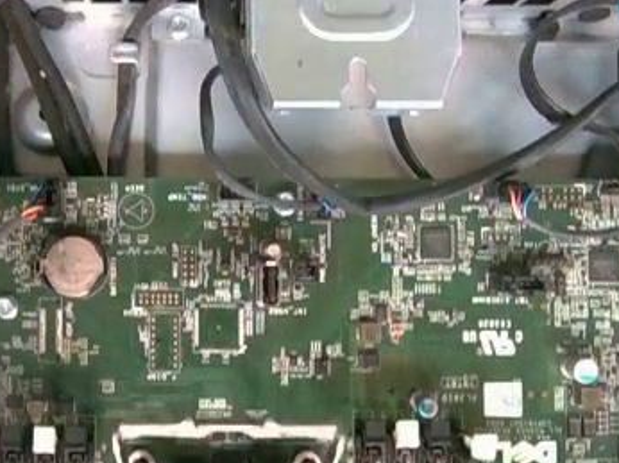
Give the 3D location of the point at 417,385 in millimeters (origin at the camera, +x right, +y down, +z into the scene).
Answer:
(36, 52, 250)

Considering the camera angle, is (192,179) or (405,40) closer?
(405,40)

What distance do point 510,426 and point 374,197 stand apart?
91 mm

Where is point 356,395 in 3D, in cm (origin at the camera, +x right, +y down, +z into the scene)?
(1.5, 5.5, 24.7)

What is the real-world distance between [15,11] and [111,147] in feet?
0.19

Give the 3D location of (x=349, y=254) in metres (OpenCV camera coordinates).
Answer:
(0.013, 0.008, 0.247)

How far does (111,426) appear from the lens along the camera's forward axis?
235 mm

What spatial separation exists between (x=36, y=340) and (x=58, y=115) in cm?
7.9

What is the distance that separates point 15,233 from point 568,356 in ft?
0.63

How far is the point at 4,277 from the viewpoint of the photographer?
23.0 cm

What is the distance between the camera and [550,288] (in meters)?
0.26

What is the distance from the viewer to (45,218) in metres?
0.23

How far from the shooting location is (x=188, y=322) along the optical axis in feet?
0.78

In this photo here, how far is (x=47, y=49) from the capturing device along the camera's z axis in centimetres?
23.9

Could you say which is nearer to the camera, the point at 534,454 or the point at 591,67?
the point at 534,454

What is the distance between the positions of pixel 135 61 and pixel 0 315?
101 mm

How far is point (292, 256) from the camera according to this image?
9.59 inches

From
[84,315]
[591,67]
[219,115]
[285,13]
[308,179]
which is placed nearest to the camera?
[285,13]

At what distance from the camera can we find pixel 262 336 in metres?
0.24

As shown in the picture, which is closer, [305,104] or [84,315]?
[305,104]

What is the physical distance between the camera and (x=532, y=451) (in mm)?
255

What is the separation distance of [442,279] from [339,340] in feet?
0.14

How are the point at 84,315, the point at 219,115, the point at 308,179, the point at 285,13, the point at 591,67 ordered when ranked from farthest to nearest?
the point at 591,67 > the point at 219,115 > the point at 84,315 > the point at 308,179 > the point at 285,13
